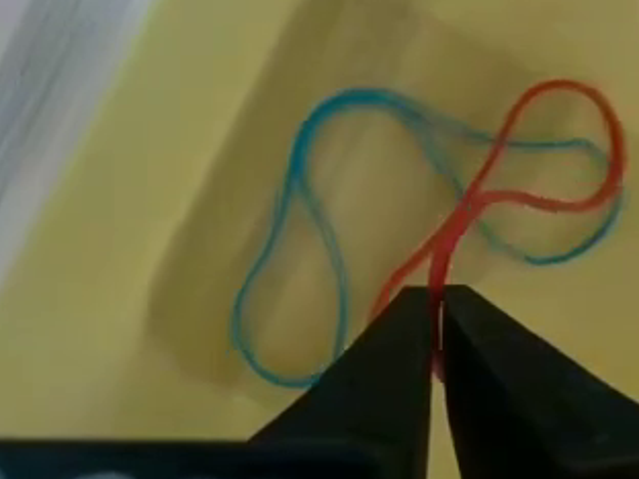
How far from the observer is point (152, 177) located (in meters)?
0.171

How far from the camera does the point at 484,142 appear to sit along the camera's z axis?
16.6 centimetres

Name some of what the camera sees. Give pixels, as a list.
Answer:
- red rubber band (554, 152)
- blue band (306, 244)

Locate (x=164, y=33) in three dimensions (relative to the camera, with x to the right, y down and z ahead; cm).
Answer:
(-3.8, -5.1, 16.6)

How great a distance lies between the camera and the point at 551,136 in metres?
0.165

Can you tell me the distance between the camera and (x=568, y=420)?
62mm

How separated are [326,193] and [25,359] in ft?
0.289

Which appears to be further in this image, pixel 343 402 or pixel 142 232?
pixel 142 232

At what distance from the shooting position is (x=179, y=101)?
0.551 feet

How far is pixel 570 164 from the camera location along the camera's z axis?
165mm

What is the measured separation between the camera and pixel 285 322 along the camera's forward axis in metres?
0.175

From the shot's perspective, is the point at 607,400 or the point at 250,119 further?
the point at 250,119

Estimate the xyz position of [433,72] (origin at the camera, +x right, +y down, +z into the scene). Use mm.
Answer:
(29, -42, 164)

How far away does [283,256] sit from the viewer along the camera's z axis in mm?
172

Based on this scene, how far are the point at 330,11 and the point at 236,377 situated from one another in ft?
0.317

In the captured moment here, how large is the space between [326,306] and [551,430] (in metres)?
0.114

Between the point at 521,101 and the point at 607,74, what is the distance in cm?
2.3
